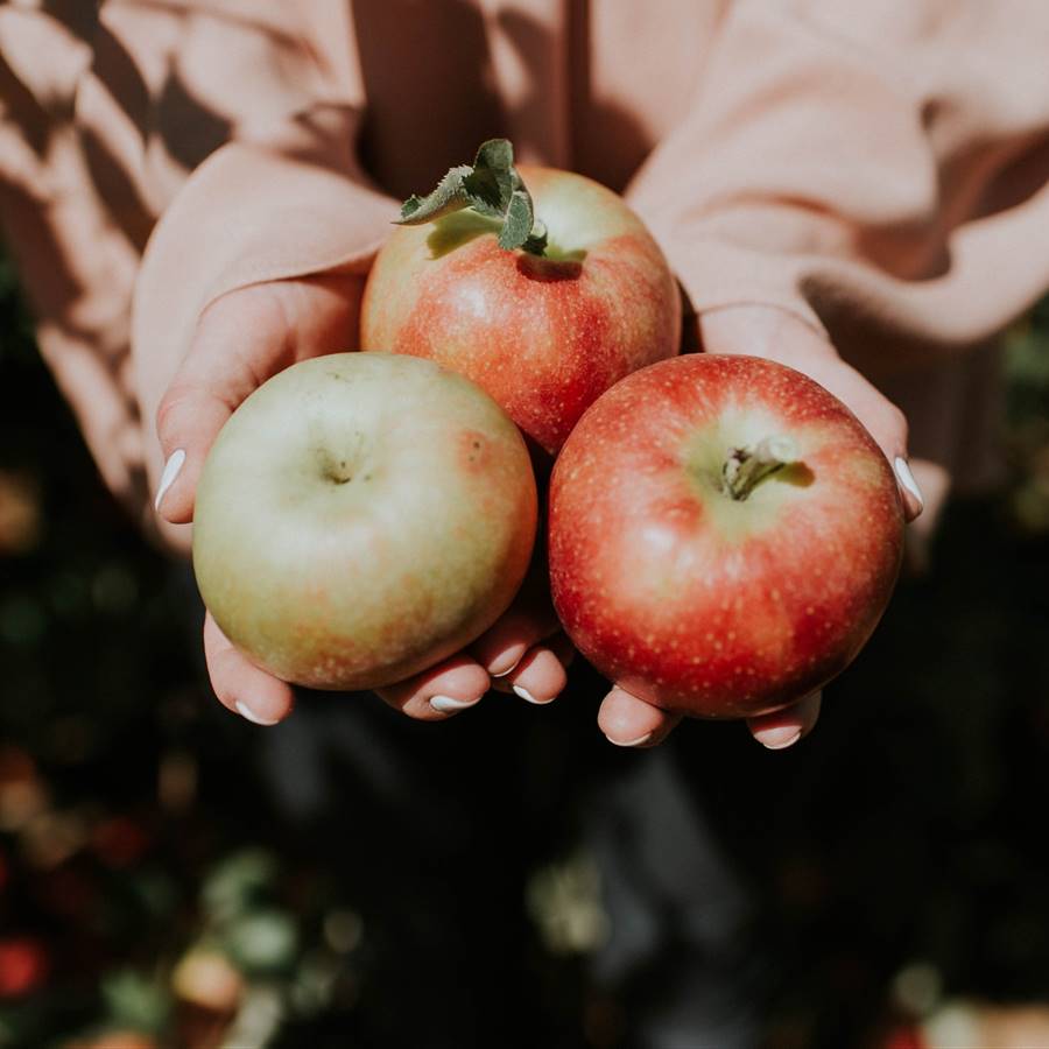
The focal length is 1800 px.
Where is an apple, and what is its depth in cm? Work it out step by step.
Pixel: (723, 536)
Opposite edges: (705, 354), (740, 715)
Size in the image = √((740 - 705)² + (715 - 354)²) = 363 px
Actual size ≈ 7.7 cm
Depth = focal length × actual size / size in the image = 1800 × 7.7 / 363 = 38.2 cm
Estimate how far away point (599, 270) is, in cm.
41.2
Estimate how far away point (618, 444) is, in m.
0.389
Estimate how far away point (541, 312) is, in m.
0.404
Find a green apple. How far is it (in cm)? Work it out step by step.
Pixel: (361, 519)
Opposite edges: (219, 626), (504, 414)
Size in the image = √((504 - 219)² + (626 - 414)²) = 355 px
Actual size ≈ 7.5 cm
Depth = focal length × actual size / size in the image = 1800 × 7.5 / 355 = 38.0 cm
